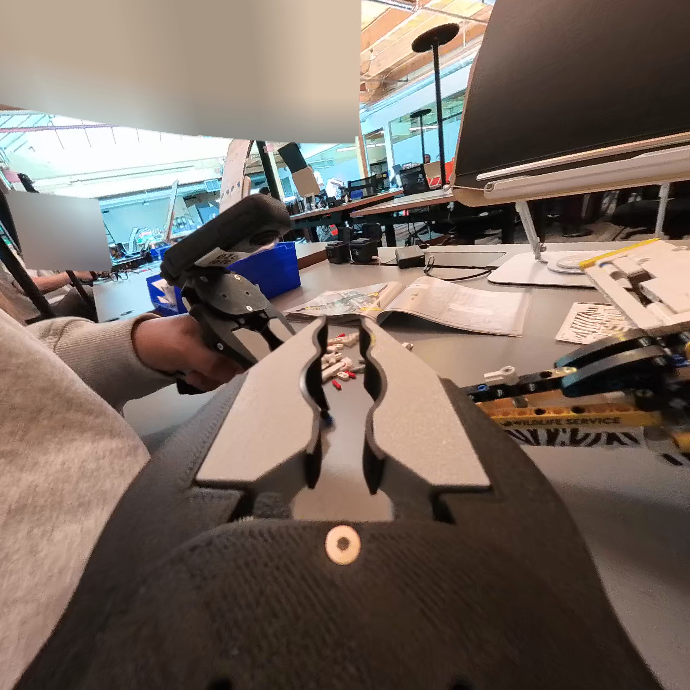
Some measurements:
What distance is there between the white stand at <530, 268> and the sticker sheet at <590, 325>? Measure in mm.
204

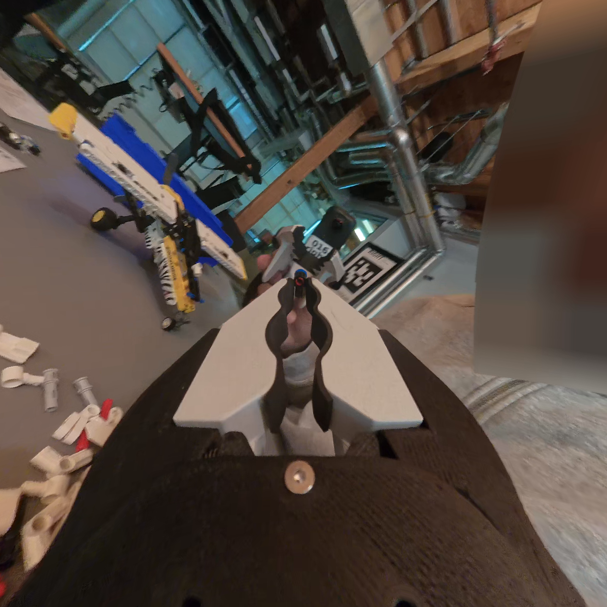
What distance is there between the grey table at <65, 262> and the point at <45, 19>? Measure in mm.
7325

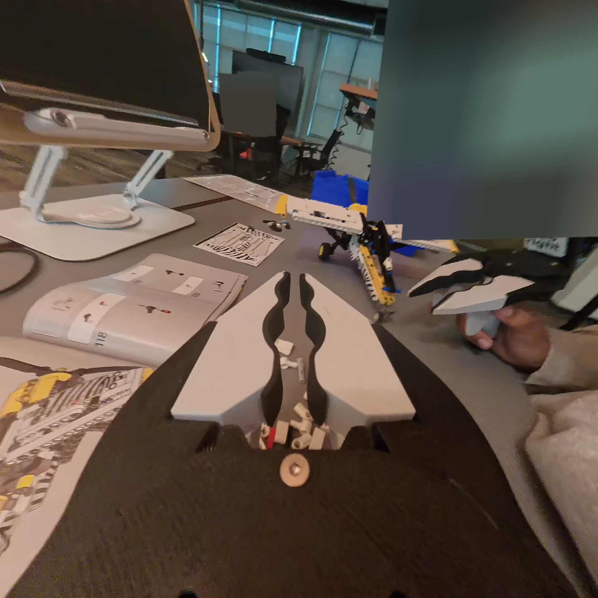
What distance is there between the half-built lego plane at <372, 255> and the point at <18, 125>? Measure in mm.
377

